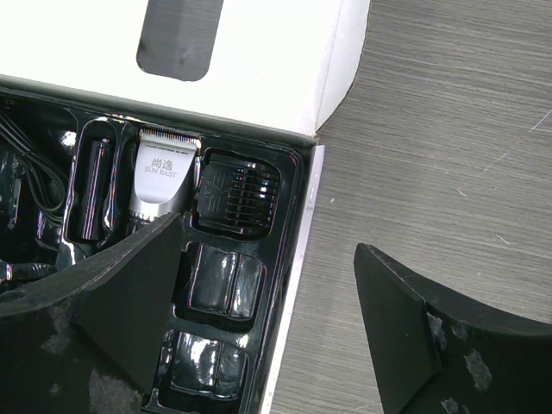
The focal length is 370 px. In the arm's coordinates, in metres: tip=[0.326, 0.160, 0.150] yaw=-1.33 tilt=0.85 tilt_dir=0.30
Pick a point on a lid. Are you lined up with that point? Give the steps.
Lid: pixel (247, 60)
Where the gripper would land if lowered vertically: (275, 231)
Offset right in the picture ≈ -0.016 m
Offset up in the picture ≈ 0.102 m
Picture right, in the arm's axes = (cos(yaw), sin(yaw)) = (cos(-1.33), sin(-1.33)) = (0.238, -0.971)
Picture up, in the arm's axes = (-sin(yaw), cos(yaw)) = (0.971, 0.238)
Move = offset right × picture right + offset up × picture up = -0.016 × (0.238, -0.971) + 0.102 × (0.971, 0.238) = (0.095, 0.040) m
New position = tip + move = (0.326, 0.160) + (0.095, 0.040) = (0.421, 0.200) m
Length of the move = √(0.095² + 0.040²) = 0.103 m
Lined up (within 0.02 m)? 0.103 ≥ 0.02, so no
